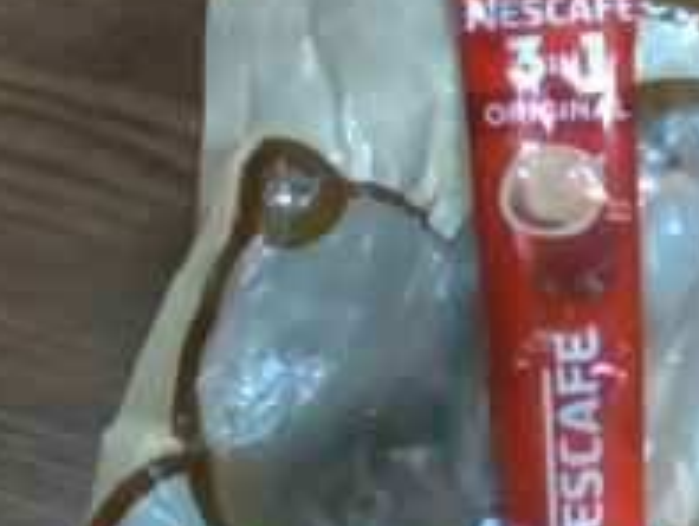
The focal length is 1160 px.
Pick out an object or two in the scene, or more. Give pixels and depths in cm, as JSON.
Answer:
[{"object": "snack pouch", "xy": [328, 136], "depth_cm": 22.1}]

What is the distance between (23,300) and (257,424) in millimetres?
62

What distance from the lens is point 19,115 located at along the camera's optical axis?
24.8 centimetres

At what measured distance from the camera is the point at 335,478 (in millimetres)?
233

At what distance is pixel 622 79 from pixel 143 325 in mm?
119

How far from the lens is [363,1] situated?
209mm

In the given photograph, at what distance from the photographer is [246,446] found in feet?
0.776

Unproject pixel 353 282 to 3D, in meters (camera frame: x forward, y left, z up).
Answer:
(0.228, -0.001, -0.003)

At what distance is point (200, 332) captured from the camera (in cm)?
23.4

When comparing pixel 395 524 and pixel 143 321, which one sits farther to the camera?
pixel 143 321

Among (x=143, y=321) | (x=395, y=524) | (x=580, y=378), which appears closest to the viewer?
(x=580, y=378)

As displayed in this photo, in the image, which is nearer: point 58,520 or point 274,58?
point 274,58

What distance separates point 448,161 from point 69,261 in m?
0.092

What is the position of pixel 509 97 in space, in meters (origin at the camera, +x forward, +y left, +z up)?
(0.198, -0.028, 0.029)

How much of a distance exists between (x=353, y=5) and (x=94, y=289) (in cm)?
8.9

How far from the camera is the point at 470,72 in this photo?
0.199 metres

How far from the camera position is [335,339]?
0.231m

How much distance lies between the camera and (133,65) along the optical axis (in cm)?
24.2
